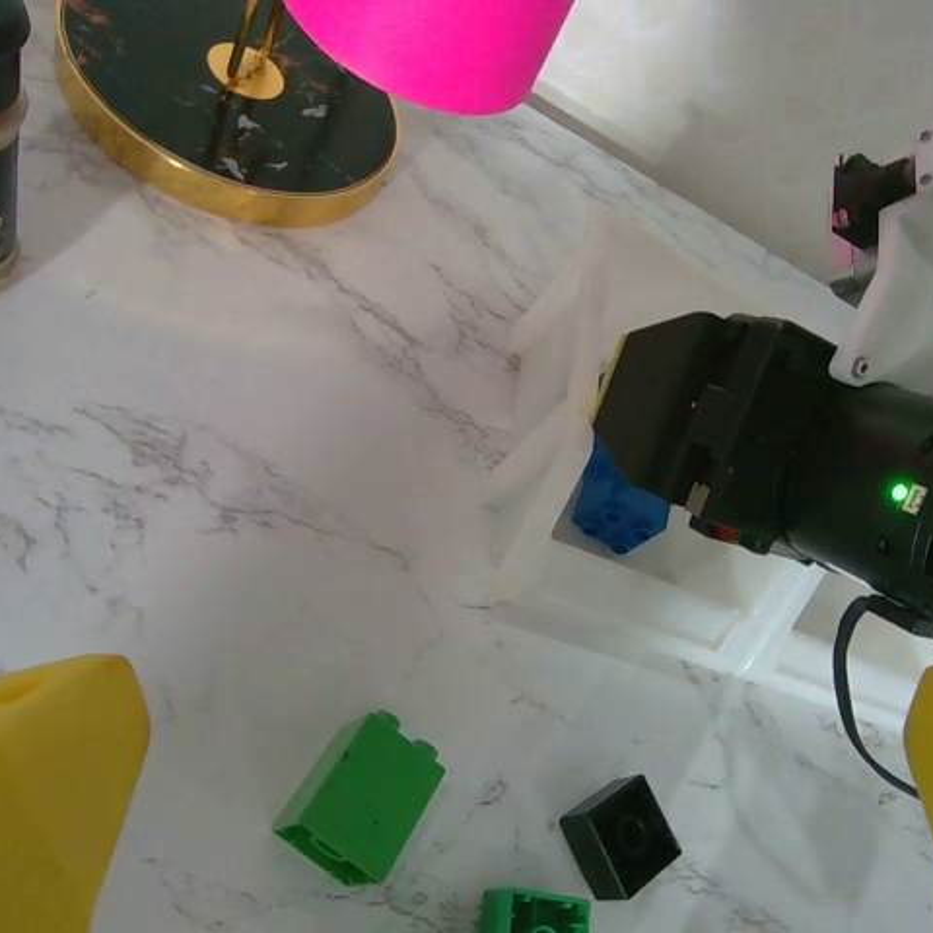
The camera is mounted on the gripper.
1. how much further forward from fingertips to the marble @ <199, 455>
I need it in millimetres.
177mm.
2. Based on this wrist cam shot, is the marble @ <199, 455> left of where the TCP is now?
Yep.
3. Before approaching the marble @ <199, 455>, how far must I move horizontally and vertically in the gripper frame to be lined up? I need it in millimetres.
Left by 123mm and down by 64mm.
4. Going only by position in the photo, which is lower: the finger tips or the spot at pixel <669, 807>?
The spot at pixel <669, 807>.
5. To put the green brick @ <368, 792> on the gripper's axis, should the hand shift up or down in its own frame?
Down.
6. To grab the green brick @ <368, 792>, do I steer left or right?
Left.
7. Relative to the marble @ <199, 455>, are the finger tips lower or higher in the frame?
Lower.
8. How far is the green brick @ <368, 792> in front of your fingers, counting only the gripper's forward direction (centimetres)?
8.1cm.
